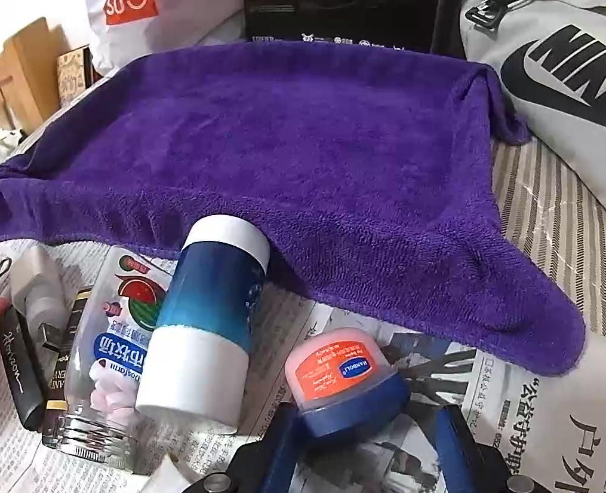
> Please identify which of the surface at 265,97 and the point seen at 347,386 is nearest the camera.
The point seen at 347,386
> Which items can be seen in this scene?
The scene contains a towel, a clear candy jar, a cylindrical container, a small container with a domed top, a black marker, a USB plug, newspaper and bags.
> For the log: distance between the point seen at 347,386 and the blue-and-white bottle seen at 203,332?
0.047 m
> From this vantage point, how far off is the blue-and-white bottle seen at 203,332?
0.108 m
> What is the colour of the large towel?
Purple
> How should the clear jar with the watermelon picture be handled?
It should be gripped gently around its sides, keeping its metal lid closed so that the contents do not spill.
